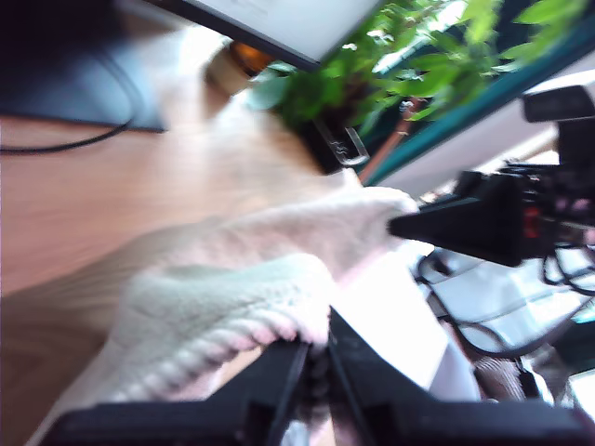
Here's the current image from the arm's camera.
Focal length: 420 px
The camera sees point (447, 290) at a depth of 150.5 cm.
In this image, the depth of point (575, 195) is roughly 27.1 cm.
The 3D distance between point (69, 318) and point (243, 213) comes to 23.2 cm.
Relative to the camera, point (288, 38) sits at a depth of 46.6 cm.
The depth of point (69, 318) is 27.6 cm.
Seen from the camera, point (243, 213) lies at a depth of 47.9 cm.
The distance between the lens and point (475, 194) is 29.3 cm.
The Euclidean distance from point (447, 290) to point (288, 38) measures 124.4 cm.
